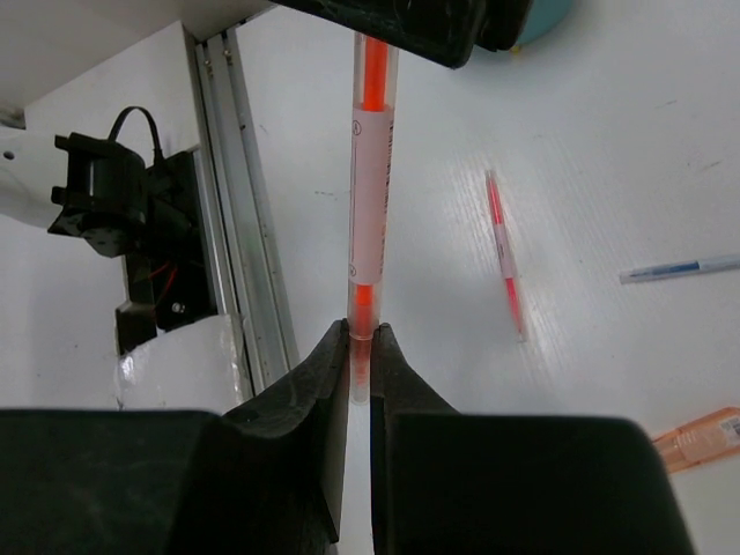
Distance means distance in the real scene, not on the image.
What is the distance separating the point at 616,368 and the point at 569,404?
0.147 ft

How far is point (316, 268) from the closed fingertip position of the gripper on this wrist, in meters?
0.299

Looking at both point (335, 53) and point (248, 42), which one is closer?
point (335, 53)

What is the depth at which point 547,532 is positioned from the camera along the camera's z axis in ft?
0.093

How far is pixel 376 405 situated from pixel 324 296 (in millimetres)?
354

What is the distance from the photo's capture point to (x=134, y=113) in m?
0.564

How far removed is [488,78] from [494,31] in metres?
0.380

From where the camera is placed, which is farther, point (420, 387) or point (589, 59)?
point (589, 59)

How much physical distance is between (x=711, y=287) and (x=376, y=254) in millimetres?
325

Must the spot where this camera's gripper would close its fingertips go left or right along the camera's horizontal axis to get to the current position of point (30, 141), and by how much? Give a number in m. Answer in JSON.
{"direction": "left", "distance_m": 0.261}

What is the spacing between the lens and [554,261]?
1.227 feet

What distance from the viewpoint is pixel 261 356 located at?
17.48 inches

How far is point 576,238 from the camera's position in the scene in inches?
14.68

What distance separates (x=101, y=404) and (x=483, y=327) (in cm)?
41.2

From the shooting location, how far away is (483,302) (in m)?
0.385

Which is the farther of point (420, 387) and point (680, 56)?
point (680, 56)

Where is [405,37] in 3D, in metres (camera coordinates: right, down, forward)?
(0.004, -0.041, 0.079)

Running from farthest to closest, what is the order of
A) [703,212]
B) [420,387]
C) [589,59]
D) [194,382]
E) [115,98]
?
[115,98] → [194,382] → [589,59] → [703,212] → [420,387]

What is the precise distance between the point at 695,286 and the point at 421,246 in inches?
8.52

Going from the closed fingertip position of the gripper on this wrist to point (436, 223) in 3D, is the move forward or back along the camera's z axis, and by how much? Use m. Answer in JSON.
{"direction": "forward", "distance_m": 0.265}

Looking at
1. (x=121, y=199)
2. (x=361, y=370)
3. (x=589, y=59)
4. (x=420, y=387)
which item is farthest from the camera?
(x=589, y=59)

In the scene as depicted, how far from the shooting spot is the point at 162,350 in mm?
467

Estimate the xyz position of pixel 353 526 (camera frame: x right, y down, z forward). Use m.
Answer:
(-0.022, 0.209, 0.374)

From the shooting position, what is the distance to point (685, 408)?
0.323 meters

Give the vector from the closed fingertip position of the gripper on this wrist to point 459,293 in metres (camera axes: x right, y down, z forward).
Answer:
(0.074, -0.003, 0.244)

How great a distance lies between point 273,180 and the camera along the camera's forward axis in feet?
1.582

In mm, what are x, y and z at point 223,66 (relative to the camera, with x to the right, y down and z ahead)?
(-194, -257, 557)
